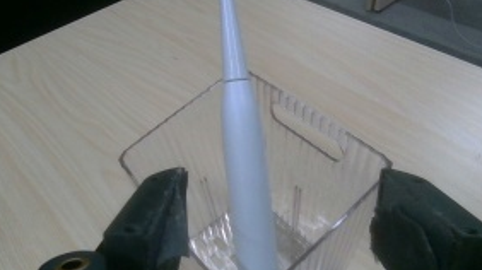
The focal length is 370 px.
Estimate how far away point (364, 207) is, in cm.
16.5
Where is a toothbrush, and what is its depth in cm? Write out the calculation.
Location: (246, 164)
Edges: (223, 130), (260, 126)
Apparent size = sqrt((260 - 223)^2 + (130 - 126)^2) = 37 px
Physical size ≈ 2.1 cm
Distance = focal length * physical size / apparent size = 370 * 2.1 / 37 = 21.0 cm
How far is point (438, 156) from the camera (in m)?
0.318
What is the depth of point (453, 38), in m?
1.486
